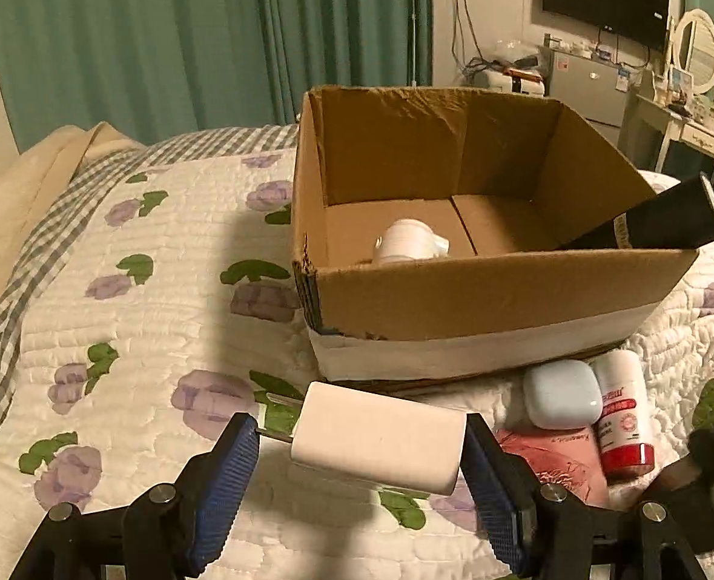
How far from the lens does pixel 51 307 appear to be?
0.797 feet

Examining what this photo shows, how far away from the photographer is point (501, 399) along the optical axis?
0.690 ft

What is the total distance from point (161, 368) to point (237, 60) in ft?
6.16

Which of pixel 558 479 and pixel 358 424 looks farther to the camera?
pixel 558 479

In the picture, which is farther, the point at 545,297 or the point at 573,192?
the point at 573,192

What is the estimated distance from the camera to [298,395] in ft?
0.66

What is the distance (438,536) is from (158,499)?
0.14 m

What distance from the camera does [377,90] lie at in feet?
0.82

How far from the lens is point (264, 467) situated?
156mm

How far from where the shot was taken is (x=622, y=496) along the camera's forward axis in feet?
0.49

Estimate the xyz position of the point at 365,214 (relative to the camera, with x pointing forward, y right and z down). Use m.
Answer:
(0.318, 0.007, -0.065)

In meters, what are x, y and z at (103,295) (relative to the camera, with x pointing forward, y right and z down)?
(0.253, -0.206, 0.000)

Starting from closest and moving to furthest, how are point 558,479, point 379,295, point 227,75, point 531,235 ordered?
point 379,295 → point 558,479 → point 531,235 → point 227,75

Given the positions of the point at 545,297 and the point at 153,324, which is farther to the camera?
the point at 153,324

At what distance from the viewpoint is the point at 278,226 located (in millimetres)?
316

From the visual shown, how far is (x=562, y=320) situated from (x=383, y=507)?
129 mm

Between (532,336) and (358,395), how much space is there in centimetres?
10.9

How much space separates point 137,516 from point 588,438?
0.22 meters

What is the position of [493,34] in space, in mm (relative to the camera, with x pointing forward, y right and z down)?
(1514, 701, -1353)

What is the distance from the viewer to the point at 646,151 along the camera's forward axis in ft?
4.95

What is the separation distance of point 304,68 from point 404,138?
2016mm

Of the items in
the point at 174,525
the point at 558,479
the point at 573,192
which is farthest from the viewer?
the point at 573,192

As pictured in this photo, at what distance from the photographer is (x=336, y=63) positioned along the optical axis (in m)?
1.84
